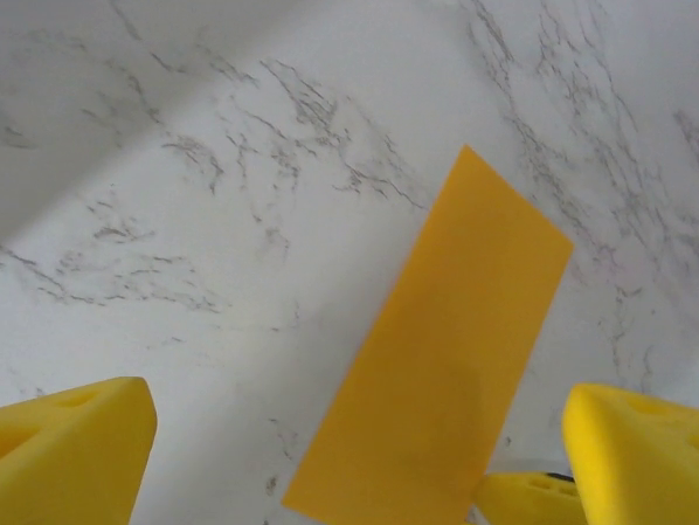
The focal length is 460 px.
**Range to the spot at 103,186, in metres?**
0.166 metres

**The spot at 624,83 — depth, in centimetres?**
30.9 centimetres

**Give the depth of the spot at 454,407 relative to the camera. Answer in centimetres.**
23.6 centimetres

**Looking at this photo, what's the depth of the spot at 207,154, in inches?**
7.2 inches

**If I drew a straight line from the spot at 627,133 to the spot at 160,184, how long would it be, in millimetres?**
300 millimetres

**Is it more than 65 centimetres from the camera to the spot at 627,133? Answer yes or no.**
no

